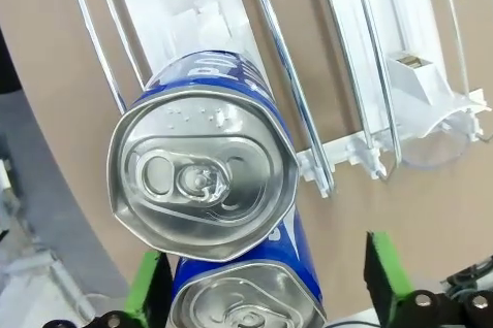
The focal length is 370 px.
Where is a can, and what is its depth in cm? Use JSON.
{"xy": [203, 164], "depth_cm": 9.4}
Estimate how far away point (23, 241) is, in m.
1.312
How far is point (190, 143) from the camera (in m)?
0.093
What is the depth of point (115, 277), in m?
1.390
